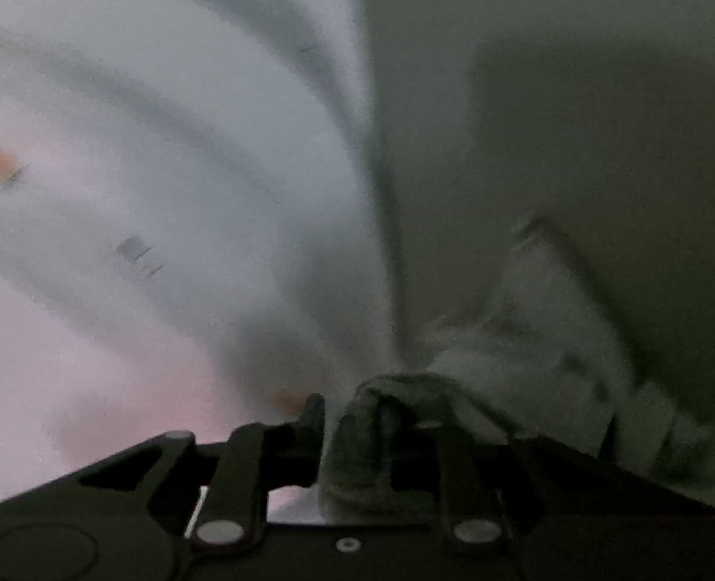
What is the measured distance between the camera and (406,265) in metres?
0.45

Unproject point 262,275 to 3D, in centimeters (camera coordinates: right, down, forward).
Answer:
(-10.3, -1.6, 47.1)

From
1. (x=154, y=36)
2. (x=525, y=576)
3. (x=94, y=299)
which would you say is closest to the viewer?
(x=525, y=576)

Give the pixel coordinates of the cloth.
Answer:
(391, 401)

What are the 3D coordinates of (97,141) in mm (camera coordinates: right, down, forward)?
(-261, -151, 369)

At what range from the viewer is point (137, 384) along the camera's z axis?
0.48 m

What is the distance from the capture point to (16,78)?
0.32m

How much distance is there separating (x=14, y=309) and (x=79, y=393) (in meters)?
0.14

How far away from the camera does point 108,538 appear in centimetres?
4.8

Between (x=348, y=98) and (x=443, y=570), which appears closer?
(x=443, y=570)

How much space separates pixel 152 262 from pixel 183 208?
0.07 meters

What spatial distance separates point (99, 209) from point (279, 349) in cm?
26.2

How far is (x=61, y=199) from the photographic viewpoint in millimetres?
382

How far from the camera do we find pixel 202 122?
0.39 metres

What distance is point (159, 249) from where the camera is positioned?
16.94 inches

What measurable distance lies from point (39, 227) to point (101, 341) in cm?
15.3

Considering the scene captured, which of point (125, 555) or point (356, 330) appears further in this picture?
point (356, 330)

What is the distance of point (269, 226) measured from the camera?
450mm
